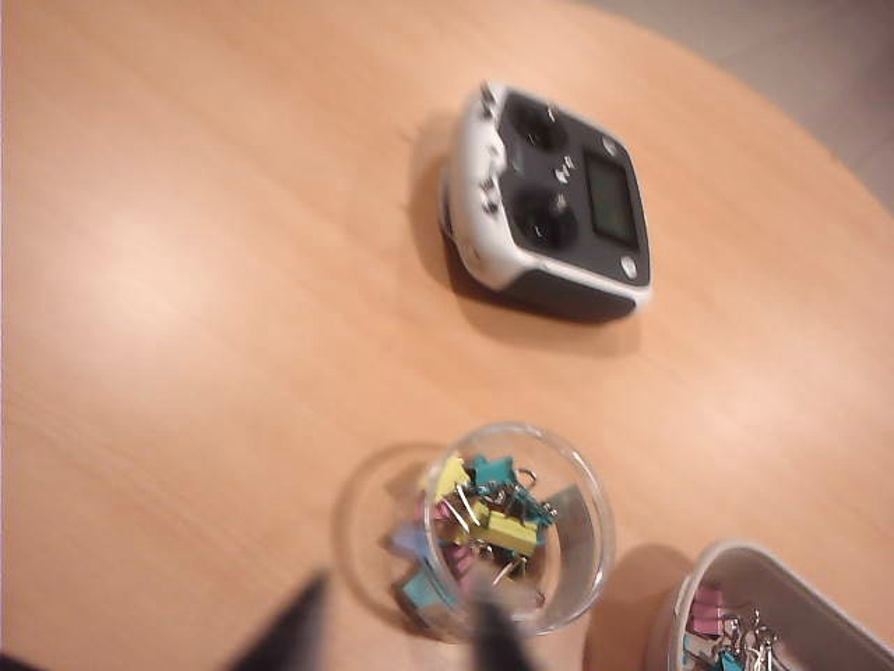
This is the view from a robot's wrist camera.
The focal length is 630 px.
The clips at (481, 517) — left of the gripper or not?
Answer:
No.
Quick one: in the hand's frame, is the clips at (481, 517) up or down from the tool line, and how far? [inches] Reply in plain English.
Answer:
The TCP, moving up or down in the tool frame to center on the clips at (481, 517), needs to go 6.7 in down.
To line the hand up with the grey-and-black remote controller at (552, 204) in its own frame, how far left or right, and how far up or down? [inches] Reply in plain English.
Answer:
The sideways and vertical offset from the gripper's axis to the grey-and-black remote controller at (552, 204) is 2.8 in right and 2.0 in down.
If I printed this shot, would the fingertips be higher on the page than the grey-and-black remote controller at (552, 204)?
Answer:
No.
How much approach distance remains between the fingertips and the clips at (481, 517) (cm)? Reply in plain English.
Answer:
Along the gripper's pointing direction, the clips at (481, 517) lies ahead of the fingertips by 18.7 cm.
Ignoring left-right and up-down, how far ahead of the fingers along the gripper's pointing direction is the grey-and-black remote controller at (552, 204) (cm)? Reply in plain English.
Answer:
Depth-wise, along the approach, the grey-and-black remote controller at (552, 204) lies in front of the fingers by 36.1 cm.
